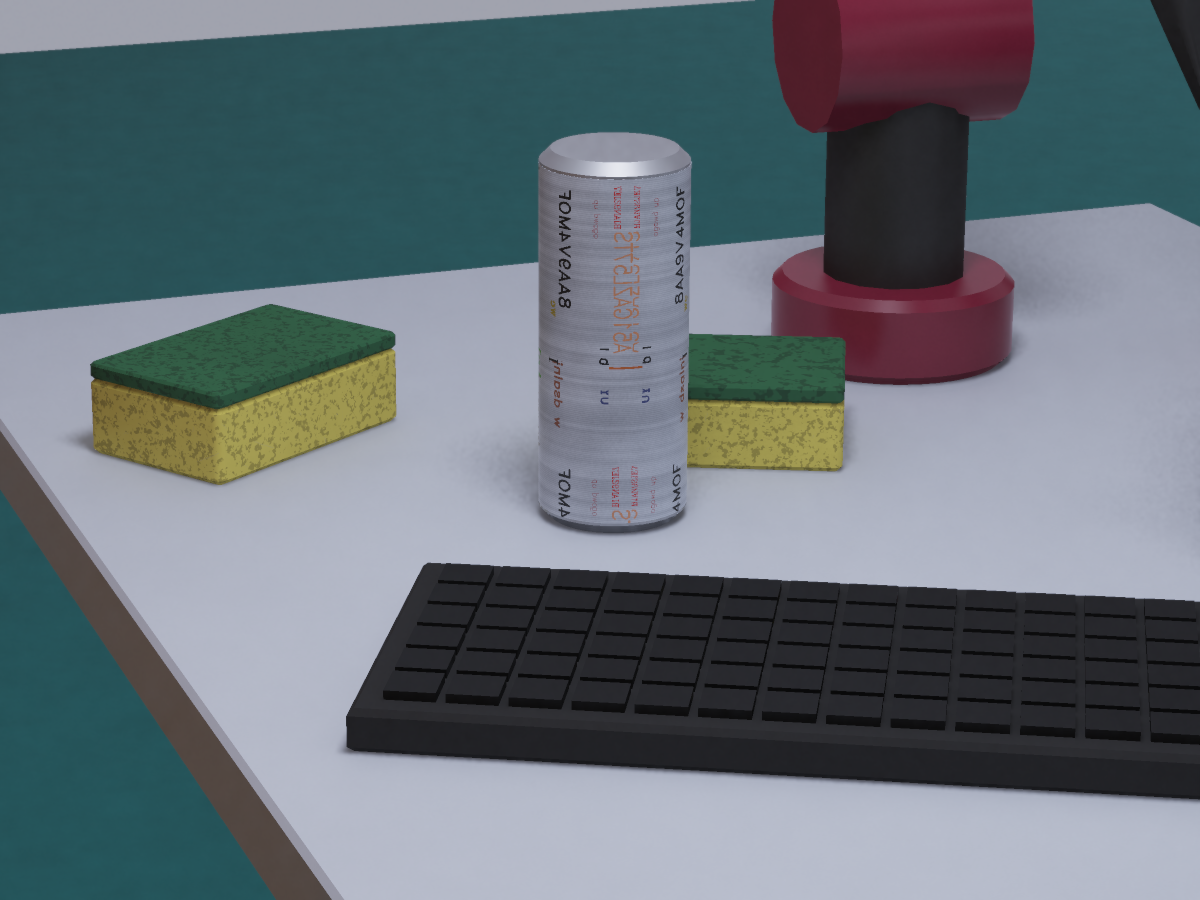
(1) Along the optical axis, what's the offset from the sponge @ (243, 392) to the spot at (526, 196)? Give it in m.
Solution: about 3.43 m
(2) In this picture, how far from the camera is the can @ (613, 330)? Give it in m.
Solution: about 1.20 m
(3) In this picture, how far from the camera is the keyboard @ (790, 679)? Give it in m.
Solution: about 1.05 m
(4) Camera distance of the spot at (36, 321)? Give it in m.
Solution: about 1.47 m
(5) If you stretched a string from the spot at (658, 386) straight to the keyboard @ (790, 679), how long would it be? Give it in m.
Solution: about 0.19 m
